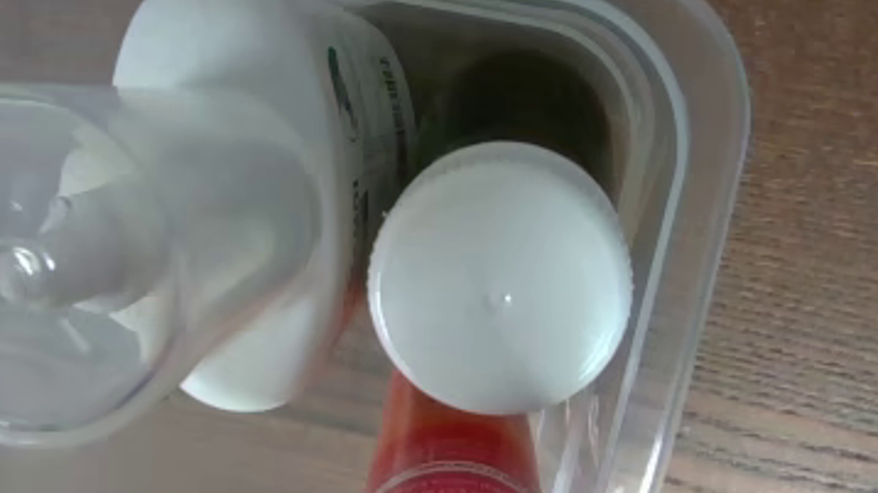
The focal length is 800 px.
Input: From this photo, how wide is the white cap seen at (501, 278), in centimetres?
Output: 3.1 centimetres
